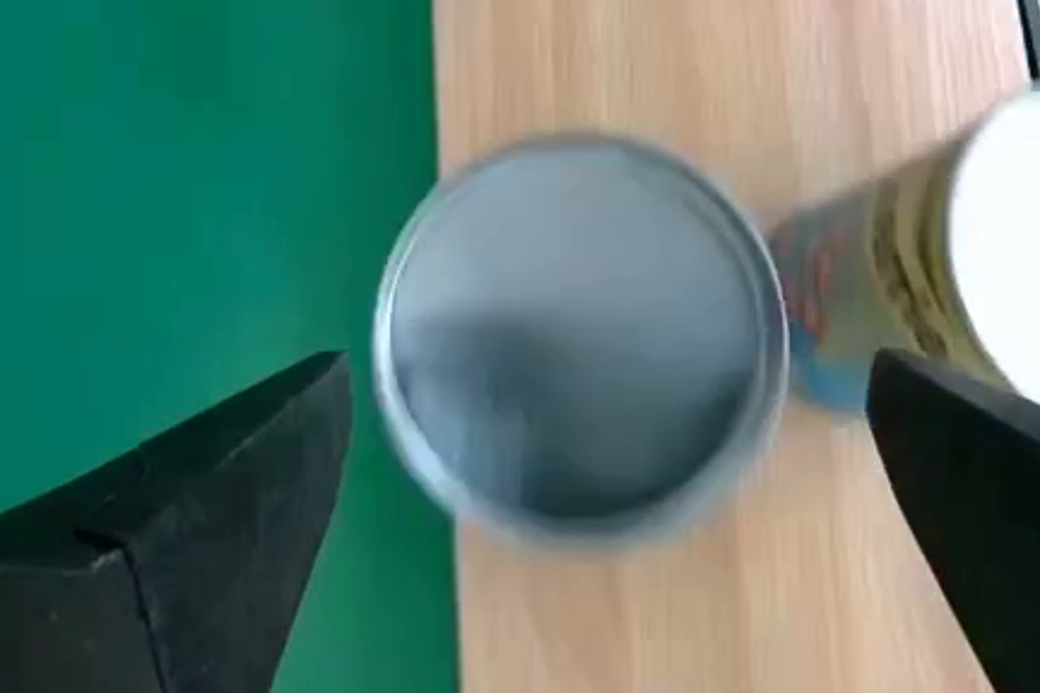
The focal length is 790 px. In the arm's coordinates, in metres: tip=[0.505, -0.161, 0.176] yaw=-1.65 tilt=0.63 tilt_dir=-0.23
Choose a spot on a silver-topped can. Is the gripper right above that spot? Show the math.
Silver-topped can: at (581, 335)
Going straight down, the gripper lands at: (599, 406)
Gap right in the image ≈ -0.003 m
Gap up in the image ≈ 0.012 m
Image right, in the arm's axes = (cos(yaw), sin(yaw)) = (cos(-1.65), sin(-1.65)) = (-0.079, -0.997)
Image up, in the arm's axes = (-sin(yaw), cos(yaw)) = (0.997, -0.079)
Move = gap right × image right + gap up × image up = -0.003 × (-0.079, -0.997) + 0.012 × (0.997, -0.079) = (0.012, 0.002) m
Goal = tip + move = (0.505, -0.161) + (0.012, 0.002) = (0.517, -0.159) m
Distance to move = √(0.012² + 0.002²) = 0.012 m
Lined up (within 0.02 m)? 0.012 < 0.02, so yes
